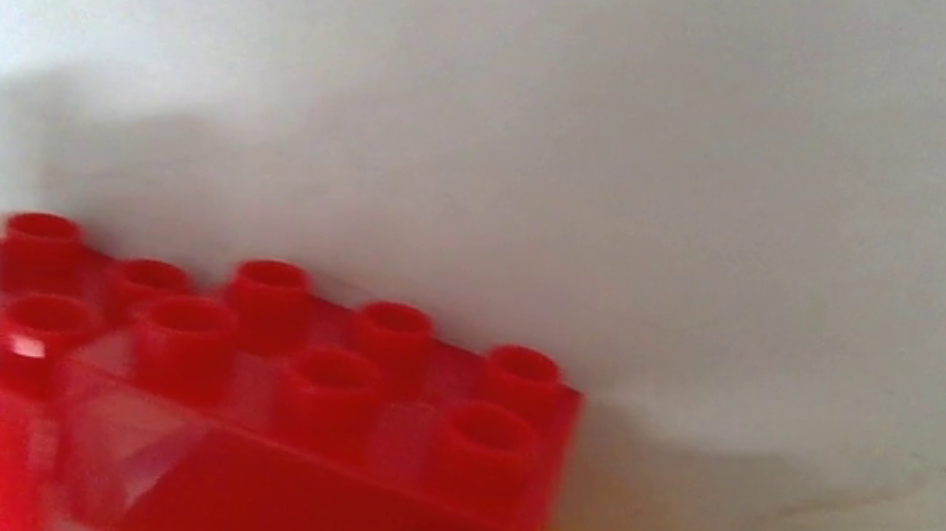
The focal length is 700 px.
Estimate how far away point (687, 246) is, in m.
0.077
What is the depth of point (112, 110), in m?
0.087
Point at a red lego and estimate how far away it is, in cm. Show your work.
Position in the image: (359, 468)
Edges: (82, 348), (539, 530)
Apparent span = sqrt((539 - 82)^2 + (530 - 348)^2) = 492 px
True span ≈ 4.6 cm
Distance = focal length * true span / apparent span = 700 * 4.6 / 492 = 6.5 cm
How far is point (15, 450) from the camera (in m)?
0.068
